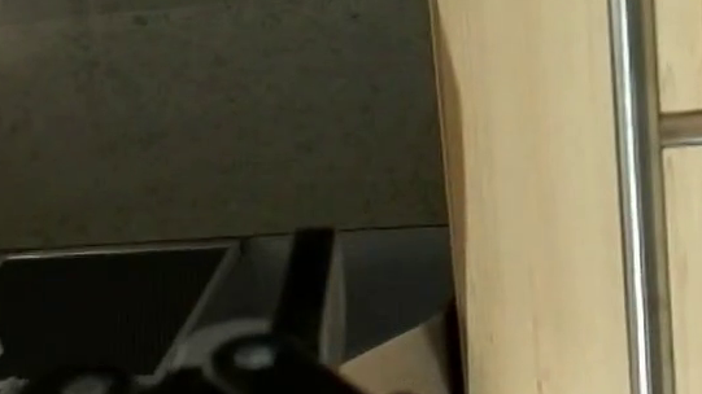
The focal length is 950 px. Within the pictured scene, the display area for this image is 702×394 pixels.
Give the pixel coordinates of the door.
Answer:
[537,193]

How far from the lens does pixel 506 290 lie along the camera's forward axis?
1.663 feet

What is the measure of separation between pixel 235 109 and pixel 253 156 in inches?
1.95

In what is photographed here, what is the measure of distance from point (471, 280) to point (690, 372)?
0.301 m

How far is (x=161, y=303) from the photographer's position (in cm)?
88.0

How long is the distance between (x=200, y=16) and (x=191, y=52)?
1.46 inches

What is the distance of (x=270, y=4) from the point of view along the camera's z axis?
0.924m

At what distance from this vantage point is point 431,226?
92.5 cm

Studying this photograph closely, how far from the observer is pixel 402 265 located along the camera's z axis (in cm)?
92.3

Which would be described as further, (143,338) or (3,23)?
(3,23)

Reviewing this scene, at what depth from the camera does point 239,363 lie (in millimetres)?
115

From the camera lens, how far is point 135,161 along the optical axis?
987 mm

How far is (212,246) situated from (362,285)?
16.1 cm

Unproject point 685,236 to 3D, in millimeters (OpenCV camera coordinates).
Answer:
(100, 12, 278)

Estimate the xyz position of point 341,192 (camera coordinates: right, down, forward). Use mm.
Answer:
(-8, -5, 941)

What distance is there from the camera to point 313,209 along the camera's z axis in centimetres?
95.1

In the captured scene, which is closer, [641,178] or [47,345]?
[641,178]

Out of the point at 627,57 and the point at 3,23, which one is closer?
the point at 627,57
